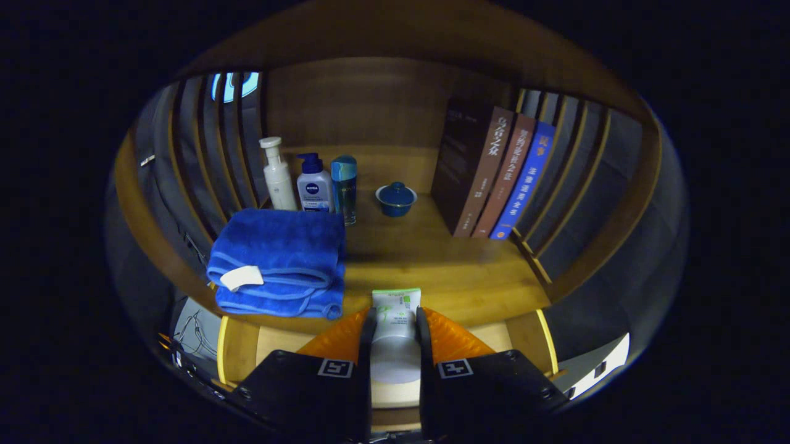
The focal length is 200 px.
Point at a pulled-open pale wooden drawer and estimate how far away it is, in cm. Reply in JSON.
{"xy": [271, 342], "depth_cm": 24.9}
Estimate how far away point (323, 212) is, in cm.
28.1
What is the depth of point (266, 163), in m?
0.258
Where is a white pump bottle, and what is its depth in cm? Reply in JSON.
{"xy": [278, 176], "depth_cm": 26.7}
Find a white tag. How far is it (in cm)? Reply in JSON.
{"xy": [242, 278], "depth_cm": 16.6}
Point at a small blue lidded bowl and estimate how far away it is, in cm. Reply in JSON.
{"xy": [395, 198], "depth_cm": 35.1}
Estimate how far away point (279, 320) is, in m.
0.200
